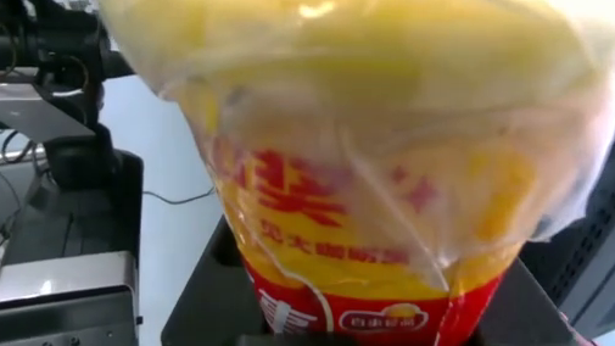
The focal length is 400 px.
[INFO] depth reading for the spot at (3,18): 37.9 centimetres
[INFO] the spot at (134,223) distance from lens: 50.6 centimetres
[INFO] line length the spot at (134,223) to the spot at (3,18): 26.0 centimetres
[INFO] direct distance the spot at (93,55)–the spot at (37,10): 6.3 centimetres
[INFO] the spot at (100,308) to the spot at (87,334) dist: 2.6 centimetres
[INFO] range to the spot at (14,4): 37.6 centimetres
